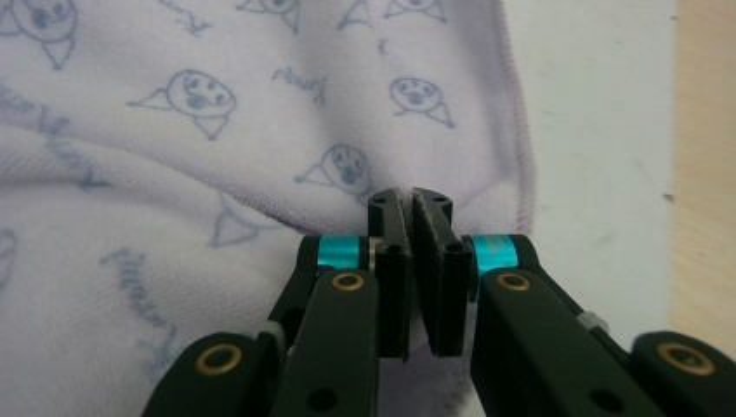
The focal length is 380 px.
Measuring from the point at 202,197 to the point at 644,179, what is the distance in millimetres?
157

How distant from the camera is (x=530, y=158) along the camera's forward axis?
13.1cm

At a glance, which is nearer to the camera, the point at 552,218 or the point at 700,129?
the point at 552,218

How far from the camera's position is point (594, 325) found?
0.213ft

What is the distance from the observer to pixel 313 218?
0.109 m

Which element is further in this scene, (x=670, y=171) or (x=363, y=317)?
(x=670, y=171)

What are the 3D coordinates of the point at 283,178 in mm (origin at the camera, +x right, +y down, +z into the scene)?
(-25, -9, 114)

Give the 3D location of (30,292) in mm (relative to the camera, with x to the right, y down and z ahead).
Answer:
(-78, 20, 86)

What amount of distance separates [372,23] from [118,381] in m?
0.151

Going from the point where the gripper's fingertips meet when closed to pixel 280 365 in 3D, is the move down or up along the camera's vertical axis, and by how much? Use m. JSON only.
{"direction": "down", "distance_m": 0.020}

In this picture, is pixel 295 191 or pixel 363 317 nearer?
pixel 363 317

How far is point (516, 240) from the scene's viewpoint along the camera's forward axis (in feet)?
0.274

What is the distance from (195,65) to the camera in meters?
0.139

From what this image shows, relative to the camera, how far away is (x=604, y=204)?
13.5cm

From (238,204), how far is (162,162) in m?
0.029

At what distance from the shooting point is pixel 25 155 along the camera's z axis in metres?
0.099

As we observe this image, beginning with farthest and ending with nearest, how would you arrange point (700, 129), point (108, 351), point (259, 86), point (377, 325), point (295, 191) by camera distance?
point (700, 129)
point (259, 86)
point (295, 191)
point (108, 351)
point (377, 325)

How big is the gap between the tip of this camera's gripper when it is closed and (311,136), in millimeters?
44

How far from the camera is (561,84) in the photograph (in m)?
0.164

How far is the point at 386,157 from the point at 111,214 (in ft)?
0.250

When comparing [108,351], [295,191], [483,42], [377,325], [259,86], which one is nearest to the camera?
[377,325]

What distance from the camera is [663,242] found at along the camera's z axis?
13.1 centimetres

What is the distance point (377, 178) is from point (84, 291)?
0.261 ft

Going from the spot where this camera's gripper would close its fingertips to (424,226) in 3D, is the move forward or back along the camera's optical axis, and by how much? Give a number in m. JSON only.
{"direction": "back", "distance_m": 0.023}

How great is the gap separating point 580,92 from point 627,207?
0.185ft

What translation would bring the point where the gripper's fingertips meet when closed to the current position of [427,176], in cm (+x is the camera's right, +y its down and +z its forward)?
(1.1, -1.7, 0.9)

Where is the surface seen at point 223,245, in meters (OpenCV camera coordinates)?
(-0.038, 0.010, 0.098)
